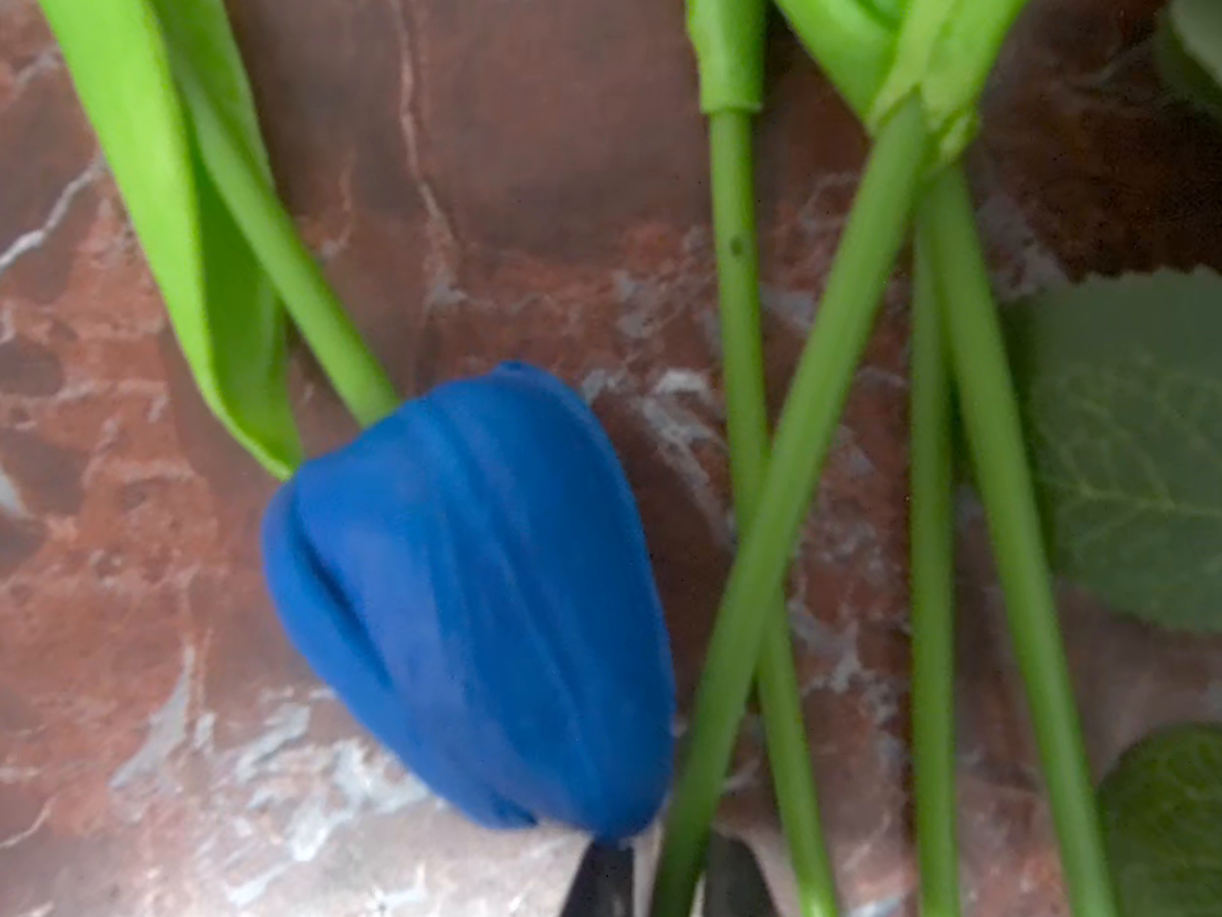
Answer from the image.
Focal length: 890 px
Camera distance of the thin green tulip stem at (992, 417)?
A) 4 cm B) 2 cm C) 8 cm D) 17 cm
C
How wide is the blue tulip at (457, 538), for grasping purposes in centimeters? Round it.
3 cm
